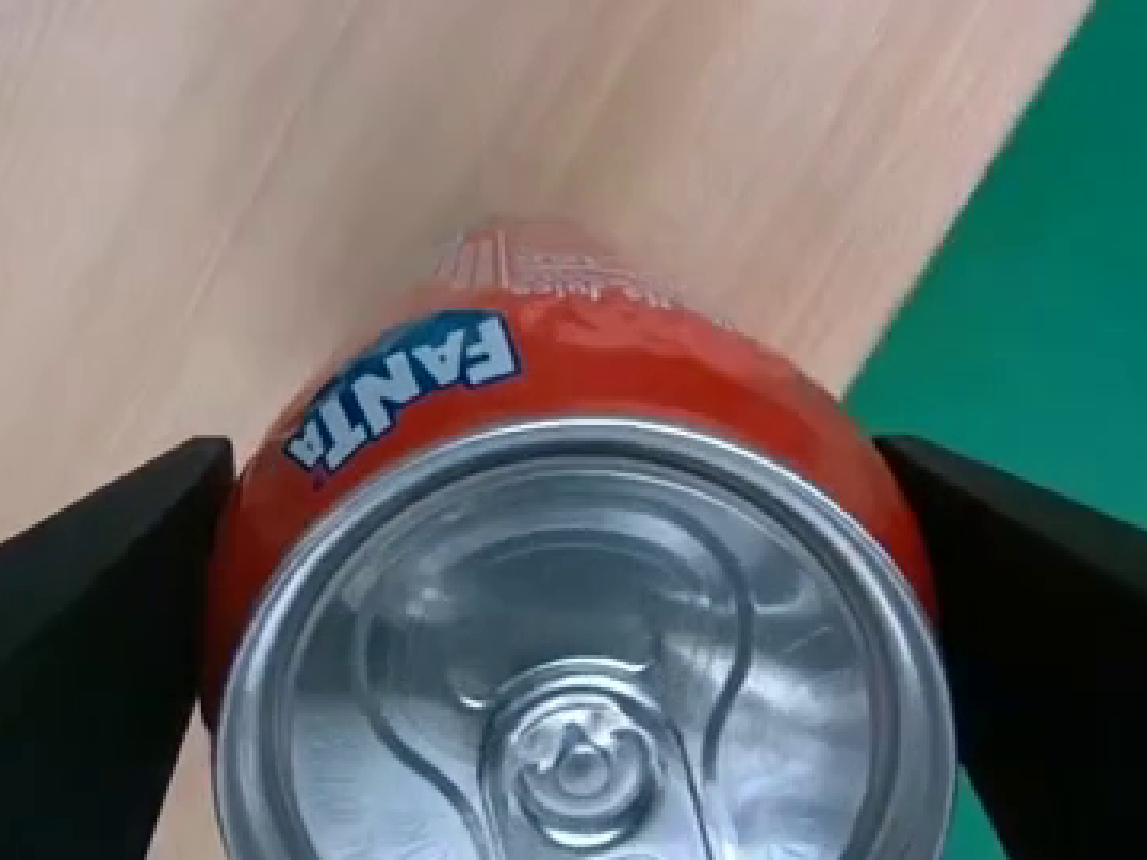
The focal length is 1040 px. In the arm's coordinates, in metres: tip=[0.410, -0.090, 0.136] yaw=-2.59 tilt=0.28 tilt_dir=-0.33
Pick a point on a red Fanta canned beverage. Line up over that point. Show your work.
Red Fanta canned beverage: pixel (576, 656)
Where the gripper would land: (575, 496)
Gap right in the picture ≈ 0.003 m
Gap up in the picture ≈ -0.002 m
Picture right, in the arm's axes = (cos(yaw), sin(yaw)) = (cos(-2.59), sin(-2.59)) = (-0.852, -0.524)
Picture up, in the arm's axes = (-sin(yaw), cos(yaw)) = (0.524, -0.852)
Move = gap right * picture right + gap up * picture up = 0.003 * (-0.852, -0.524) + (-0.002) * (0.524, -0.852) = (-0.004, 0.000) m
New position = tip + move = (0.410, -0.090) + (-0.004, 0.000) = (0.406, -0.090) m
Length of the move = sqrt((-0.004)^2 + 0.000^2) = 0.004 m
Lined up before moving (within 0.02 m)? 0.004 < 0.02, so yes
